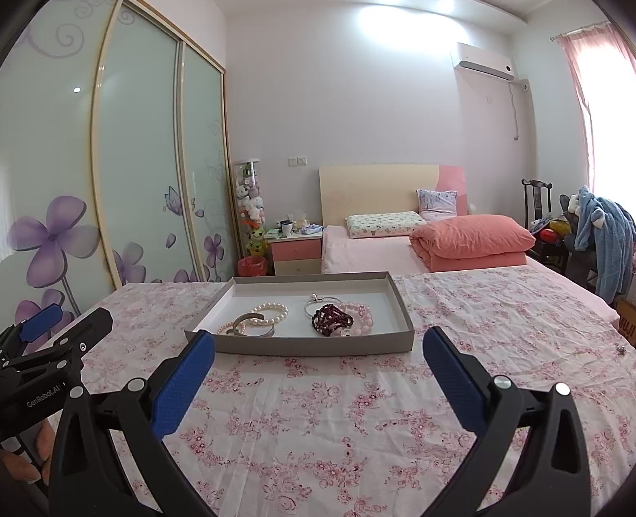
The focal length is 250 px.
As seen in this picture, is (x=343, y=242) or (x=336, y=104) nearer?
(x=343, y=242)

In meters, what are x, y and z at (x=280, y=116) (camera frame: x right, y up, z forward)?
(-0.361, 1.371, 2.131)

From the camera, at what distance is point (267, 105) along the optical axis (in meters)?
2.097

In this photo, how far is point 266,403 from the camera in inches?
9.44

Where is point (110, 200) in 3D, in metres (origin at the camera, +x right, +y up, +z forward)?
(-0.984, 0.273, 0.859)

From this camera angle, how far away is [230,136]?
2.200 metres

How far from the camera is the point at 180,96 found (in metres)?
1.291

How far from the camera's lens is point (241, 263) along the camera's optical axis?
2.179 m

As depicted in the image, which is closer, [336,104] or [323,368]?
[323,368]

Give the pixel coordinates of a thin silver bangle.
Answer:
(318, 305)

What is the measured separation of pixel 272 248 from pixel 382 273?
5.792 ft

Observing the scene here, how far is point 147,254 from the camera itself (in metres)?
1.153

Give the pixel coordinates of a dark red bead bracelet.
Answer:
(332,320)

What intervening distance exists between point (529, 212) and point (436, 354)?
9.190 feet

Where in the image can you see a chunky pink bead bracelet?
[365, 319]

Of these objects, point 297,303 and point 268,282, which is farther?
point 268,282

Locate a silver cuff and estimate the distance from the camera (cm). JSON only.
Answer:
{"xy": [255, 326], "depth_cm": 39.3}

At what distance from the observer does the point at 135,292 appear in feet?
1.798

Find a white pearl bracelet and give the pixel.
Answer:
[271,312]

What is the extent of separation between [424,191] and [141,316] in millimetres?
2302

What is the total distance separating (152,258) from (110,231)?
0.351 m

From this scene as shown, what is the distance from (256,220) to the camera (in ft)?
7.412

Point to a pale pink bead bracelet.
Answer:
(229, 329)
